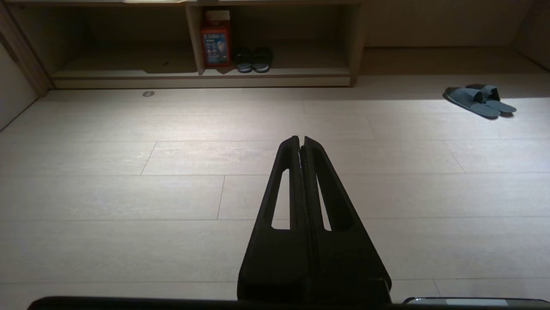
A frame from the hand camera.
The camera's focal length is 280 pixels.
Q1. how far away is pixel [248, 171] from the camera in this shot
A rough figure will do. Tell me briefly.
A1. Pixel [248, 171] has a depth from the camera of 105 centimeters.

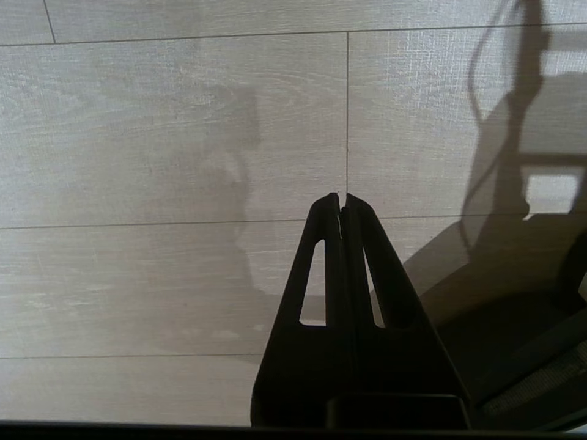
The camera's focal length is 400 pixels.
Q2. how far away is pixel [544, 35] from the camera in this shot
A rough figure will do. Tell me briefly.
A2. Pixel [544, 35] has a depth from the camera of 37 centimeters.

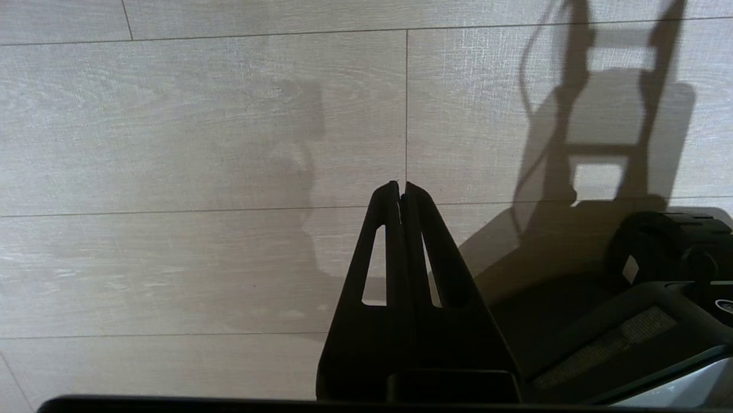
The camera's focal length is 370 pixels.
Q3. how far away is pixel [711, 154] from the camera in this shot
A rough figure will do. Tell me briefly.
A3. Pixel [711, 154] has a depth from the camera of 43 centimeters.

